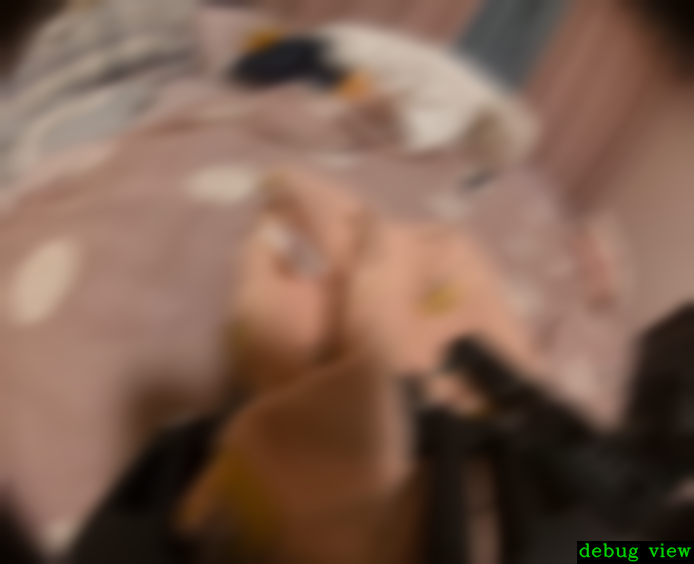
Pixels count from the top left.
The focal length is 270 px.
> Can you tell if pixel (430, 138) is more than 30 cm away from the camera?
yes
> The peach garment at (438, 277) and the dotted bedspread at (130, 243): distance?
around 20.4 cm
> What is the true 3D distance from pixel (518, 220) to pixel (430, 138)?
around 26.7 cm
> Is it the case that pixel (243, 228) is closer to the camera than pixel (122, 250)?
no
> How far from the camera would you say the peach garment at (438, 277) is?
around 15.4 cm
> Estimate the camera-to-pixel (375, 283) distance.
around 9.9 cm
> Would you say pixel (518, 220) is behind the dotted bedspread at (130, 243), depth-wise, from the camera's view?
yes
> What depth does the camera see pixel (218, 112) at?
around 26.2 cm
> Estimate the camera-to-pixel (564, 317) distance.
around 31.0 cm
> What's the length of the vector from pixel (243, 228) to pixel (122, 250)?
around 9.4 cm
